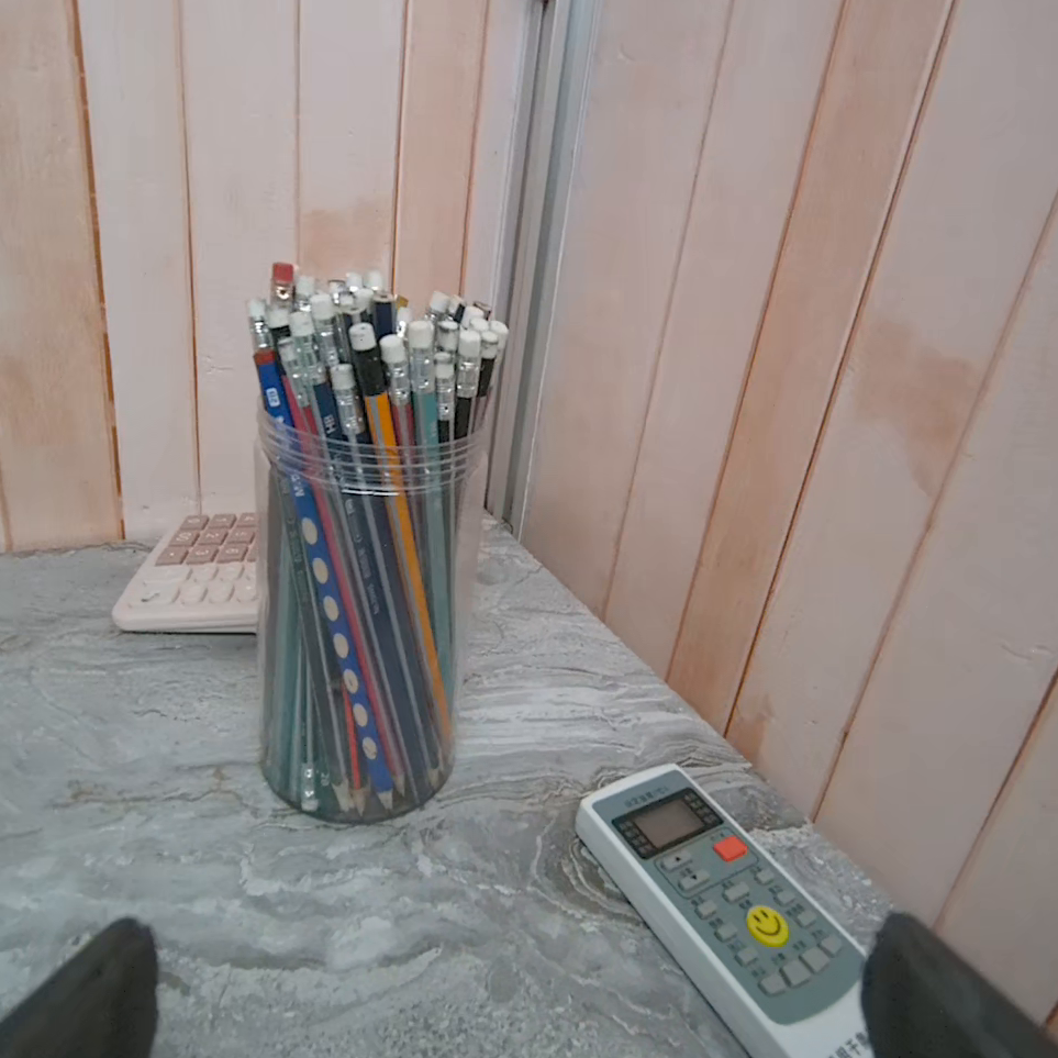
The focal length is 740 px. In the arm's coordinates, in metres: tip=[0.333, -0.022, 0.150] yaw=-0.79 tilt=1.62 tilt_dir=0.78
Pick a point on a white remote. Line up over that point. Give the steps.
White remote: at (767, 954)
Going straight down, the gripper lands: below the picture
Gap right in the picture ≈ 0.103 m
Gap up in the picture ≈ 0.108 m
Picture right, in the arm's axes = (cos(yaw), sin(yaw)) = (cos(-0.79), sin(-0.79)) = (0.704, -0.710)
Picture up, in the arm's axes = (-sin(yaw), cos(yaw)) = (0.710, 0.704)
Move = gap right × picture right + gap up × picture up = 0.103 × (0.704, -0.710) + 0.108 × (0.710, 0.704) = (0.149, 0.003) m
Goal = tip + move = (0.333, -0.022) + (0.149, 0.003) = (0.482, -0.019) m
Length of the move = √(0.149² + 0.003²) = 0.149 m
Lined up before the move (within 0.02 m)? 0.149 ≥ 0.02, so no
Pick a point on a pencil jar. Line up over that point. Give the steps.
Pencil jar: at (371, 510)
Going straight down, the gripper lands: below the picture
Gap right in the picture ≈ -0.040 m
Gap up in the picture ≈ 0.162 m
Picture right, in the arm's axes = (cos(yaw), sin(yaw)) = (cos(-0.79), sin(-0.79)) = (0.704, -0.710)
Picture up, in the arm's axes = (-sin(yaw), cos(yaw)) = (0.710, 0.704)
Move = gap right × picture right + gap up × picture up = -0.040 × (0.704, -0.710) + 0.162 × (0.710, 0.704) = (0.087, 0.142) m
Goal = tip + move = (0.333, -0.022) + (0.087, 0.142) = (0.420, 0.120) m
Length of the move = √(0.087² + 0.142²) = 0.167 m
Lined up before the move (within 0.02 m)? 0.167 ≥ 0.02, so no
